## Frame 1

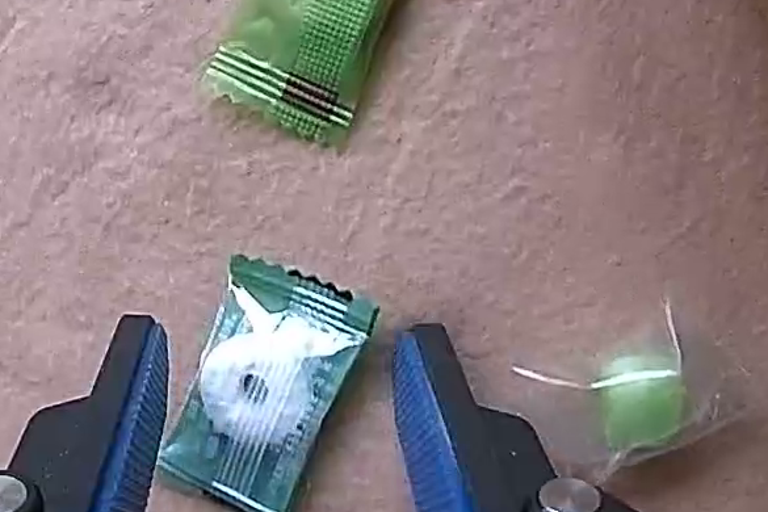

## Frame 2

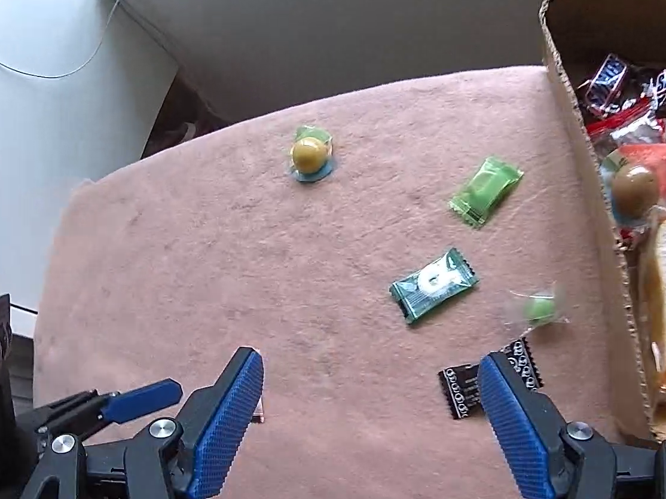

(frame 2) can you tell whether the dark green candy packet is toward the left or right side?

right

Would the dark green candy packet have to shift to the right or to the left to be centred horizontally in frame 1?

right

